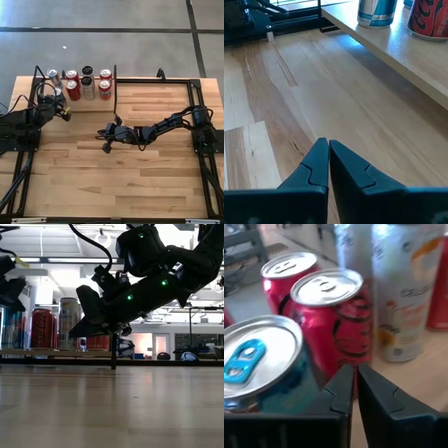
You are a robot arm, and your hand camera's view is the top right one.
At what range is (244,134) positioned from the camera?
0.672ft

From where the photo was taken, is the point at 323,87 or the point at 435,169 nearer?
the point at 435,169

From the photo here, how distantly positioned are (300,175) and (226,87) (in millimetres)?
250

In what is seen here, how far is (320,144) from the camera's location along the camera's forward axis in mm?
94

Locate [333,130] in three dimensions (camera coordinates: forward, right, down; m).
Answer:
(0.216, -0.004, 0.020)

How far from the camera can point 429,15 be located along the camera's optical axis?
9.93 inches

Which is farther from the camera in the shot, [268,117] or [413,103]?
[413,103]

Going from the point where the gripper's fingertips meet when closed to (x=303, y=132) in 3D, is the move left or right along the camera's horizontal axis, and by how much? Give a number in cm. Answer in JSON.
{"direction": "left", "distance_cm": 3.3}

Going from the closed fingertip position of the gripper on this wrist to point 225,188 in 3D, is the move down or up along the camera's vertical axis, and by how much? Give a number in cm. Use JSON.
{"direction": "down", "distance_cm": 4.7}

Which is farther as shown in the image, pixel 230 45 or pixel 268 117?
pixel 230 45

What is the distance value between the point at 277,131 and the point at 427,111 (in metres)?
0.170

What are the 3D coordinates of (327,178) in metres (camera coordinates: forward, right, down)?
(0.063, -0.003, 0.021)

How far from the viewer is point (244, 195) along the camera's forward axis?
0.105 feet

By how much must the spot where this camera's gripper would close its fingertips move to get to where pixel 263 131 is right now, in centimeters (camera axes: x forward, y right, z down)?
(10.0, -7.6, 0.2)

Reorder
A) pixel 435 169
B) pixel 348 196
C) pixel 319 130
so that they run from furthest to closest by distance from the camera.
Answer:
pixel 319 130, pixel 435 169, pixel 348 196

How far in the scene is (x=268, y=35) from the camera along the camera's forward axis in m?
0.358

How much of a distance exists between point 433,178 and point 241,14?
1.206 ft

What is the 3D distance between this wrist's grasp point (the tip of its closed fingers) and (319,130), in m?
0.106

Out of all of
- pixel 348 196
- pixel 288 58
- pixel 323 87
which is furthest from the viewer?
pixel 288 58

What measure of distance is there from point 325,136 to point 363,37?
0.154m

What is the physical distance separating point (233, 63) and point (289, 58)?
9.2 centimetres

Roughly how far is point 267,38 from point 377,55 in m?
0.218

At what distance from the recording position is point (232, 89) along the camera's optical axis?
25.9cm

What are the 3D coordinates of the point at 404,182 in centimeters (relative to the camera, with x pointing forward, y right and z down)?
(17.7, 5.7, 6.0)

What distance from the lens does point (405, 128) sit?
0.222m

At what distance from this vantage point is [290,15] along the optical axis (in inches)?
16.27

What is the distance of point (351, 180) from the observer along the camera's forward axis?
6.4 cm
